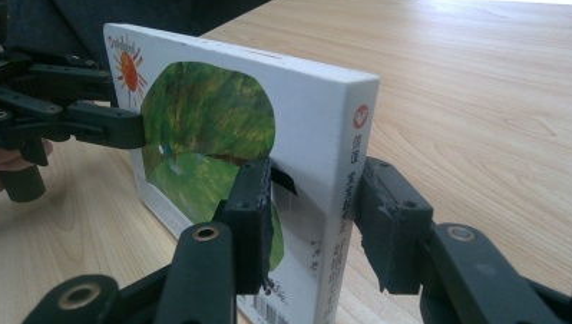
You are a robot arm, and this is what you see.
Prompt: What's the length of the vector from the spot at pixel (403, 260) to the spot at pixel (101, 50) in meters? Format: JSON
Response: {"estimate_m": 1.189}

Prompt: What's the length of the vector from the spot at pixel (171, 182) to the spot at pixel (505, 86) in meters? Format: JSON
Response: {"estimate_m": 0.266}

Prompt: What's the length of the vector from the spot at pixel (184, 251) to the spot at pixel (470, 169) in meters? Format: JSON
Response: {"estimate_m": 0.197}

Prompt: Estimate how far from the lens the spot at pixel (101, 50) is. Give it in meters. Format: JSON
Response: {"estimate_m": 1.007}

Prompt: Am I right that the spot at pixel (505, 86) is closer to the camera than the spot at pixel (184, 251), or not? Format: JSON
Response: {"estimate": false}

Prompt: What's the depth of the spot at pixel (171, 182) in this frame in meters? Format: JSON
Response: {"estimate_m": 0.183}

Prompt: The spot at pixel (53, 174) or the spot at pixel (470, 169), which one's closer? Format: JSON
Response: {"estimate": "spot at pixel (470, 169)"}

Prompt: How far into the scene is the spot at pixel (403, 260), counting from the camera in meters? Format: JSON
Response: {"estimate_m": 0.074}

